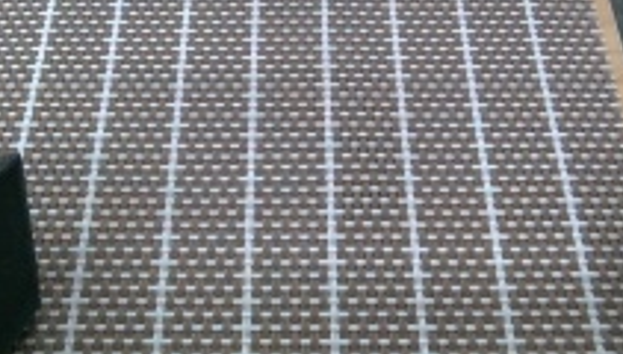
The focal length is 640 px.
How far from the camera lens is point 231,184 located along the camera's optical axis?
0.104m

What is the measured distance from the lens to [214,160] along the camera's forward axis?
0.346 ft

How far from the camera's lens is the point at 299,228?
0.101m

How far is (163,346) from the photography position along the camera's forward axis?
9.3 centimetres

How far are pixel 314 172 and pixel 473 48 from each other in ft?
0.125

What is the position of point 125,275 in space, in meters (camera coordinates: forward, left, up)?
(0.097, 0.028, -0.015)

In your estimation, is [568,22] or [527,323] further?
[568,22]

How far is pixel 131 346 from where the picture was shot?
0.093 metres

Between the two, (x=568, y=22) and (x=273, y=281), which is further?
(x=568, y=22)

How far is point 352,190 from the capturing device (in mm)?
104

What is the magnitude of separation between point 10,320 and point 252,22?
2.60 inches

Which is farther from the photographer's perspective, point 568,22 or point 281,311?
point 568,22

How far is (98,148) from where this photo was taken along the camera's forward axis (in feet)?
0.347

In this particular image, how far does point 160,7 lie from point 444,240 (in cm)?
6.6

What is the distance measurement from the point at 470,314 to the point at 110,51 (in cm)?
7.5

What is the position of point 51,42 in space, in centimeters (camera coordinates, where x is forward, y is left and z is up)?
(11.4, 4.7, 2.4)

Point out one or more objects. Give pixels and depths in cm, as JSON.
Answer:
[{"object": "placemat", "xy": [314, 199], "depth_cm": 10.3}]

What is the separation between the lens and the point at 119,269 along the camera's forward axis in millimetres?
98
